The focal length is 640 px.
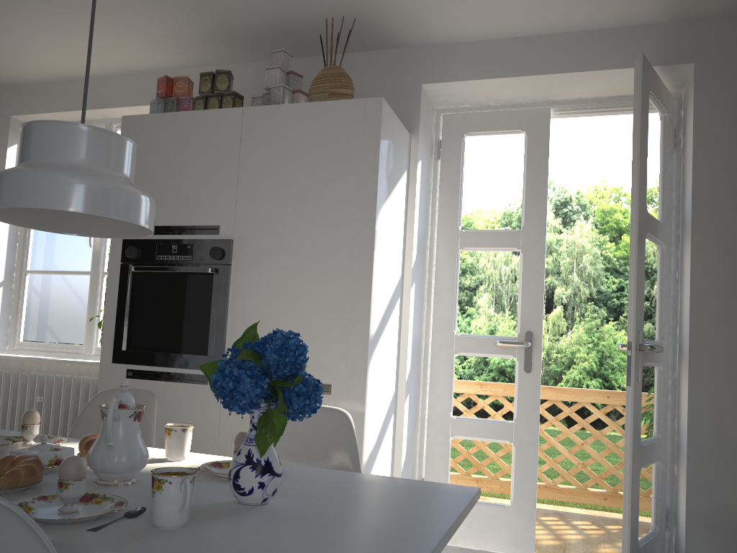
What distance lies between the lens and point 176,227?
306cm

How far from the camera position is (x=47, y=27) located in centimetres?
334

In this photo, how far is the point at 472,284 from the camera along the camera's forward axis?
12.1 meters

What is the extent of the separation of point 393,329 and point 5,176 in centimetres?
195

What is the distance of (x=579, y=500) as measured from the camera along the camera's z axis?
5.15m

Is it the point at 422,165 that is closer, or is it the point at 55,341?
the point at 422,165

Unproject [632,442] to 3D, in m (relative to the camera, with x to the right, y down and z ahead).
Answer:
(1.08, 0.58, 2.61)

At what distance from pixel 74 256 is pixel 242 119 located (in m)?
1.80

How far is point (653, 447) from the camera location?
286 centimetres

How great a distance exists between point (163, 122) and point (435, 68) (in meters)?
1.39

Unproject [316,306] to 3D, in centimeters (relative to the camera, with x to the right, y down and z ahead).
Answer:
(-23, 2, 280)

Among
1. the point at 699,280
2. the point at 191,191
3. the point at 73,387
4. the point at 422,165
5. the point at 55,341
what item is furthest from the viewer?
the point at 55,341

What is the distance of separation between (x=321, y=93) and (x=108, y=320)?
1.51 metres

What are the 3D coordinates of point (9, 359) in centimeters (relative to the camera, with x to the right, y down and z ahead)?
(-223, 36, 396)

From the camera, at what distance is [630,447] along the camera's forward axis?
103 inches

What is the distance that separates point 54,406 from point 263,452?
9.37ft

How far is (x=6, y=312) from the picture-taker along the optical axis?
13.6 feet

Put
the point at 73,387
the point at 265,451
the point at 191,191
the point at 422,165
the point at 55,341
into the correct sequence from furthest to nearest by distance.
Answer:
the point at 55,341 → the point at 73,387 → the point at 422,165 → the point at 191,191 → the point at 265,451

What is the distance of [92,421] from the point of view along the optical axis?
2.25 m

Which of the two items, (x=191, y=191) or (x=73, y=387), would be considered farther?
(x=73, y=387)

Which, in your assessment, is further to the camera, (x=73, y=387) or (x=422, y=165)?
(x=73, y=387)

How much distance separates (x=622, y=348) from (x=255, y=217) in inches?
67.6

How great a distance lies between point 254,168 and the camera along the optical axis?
116 inches
